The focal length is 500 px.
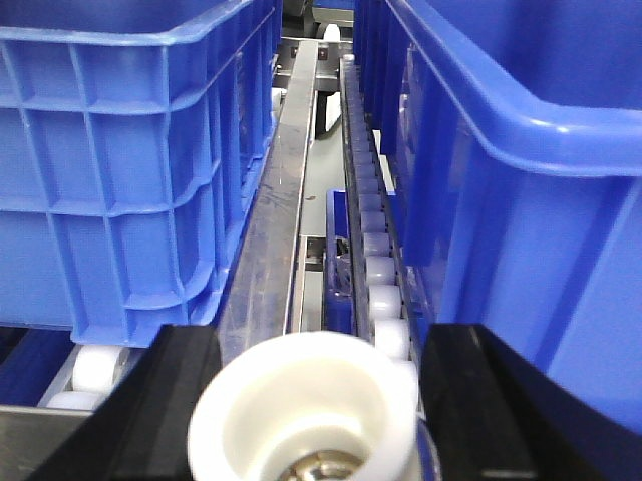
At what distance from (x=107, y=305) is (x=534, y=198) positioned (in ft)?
0.702

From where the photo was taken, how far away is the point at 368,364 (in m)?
0.094

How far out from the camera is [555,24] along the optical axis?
53.6cm

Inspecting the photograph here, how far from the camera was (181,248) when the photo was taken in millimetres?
257

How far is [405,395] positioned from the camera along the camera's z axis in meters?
0.087

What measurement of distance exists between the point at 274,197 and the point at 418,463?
1.235 ft

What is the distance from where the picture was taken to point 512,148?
0.510 feet

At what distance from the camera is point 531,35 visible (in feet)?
1.814

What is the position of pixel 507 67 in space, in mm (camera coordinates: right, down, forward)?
(210, -178, 568)

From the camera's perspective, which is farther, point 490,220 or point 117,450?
point 490,220

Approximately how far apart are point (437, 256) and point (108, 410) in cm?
23.1

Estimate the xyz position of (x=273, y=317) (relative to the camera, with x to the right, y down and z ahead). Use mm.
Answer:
(-30, 59, 312)

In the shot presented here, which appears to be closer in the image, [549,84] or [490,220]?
[490,220]

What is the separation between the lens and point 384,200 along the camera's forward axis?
45.9cm

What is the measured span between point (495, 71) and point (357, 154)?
0.337m

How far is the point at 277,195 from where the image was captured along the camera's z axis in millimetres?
453

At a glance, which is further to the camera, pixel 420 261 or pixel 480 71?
pixel 420 261
